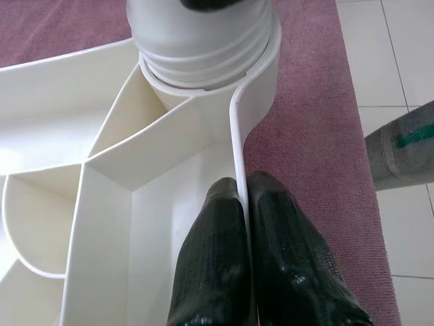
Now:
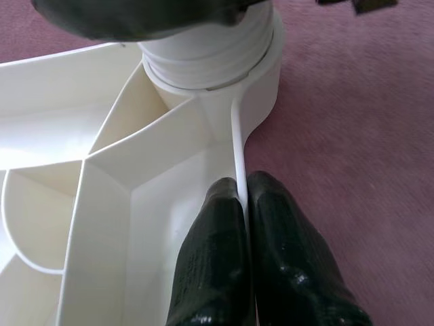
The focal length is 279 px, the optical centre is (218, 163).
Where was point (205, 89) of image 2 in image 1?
moved
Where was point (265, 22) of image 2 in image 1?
moved
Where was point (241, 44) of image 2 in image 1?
moved
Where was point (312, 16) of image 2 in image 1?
out of view
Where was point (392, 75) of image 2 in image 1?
out of view
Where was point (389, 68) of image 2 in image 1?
out of view
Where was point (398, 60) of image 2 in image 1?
out of view
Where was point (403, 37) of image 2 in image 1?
out of view
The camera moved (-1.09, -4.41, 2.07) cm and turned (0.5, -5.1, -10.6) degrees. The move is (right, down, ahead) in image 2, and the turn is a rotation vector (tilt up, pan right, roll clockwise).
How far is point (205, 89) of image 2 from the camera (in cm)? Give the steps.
Match in image 1: it moved, so can't triangulate
Depth by eye ≈ 11.5 cm
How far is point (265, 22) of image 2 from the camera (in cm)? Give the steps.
Match in image 1: it moved, so can't triangulate
Depth by eye ≈ 9.9 cm
